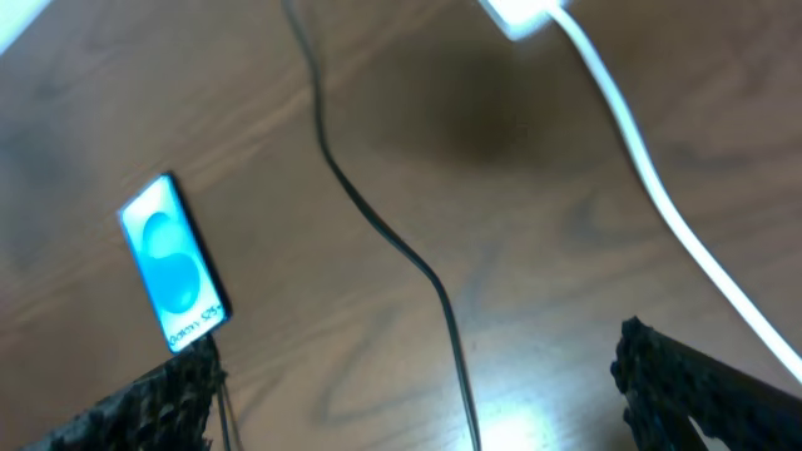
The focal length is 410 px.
Straight-line range from the fingertips to the phone at [171, 256]: 35 centimetres.
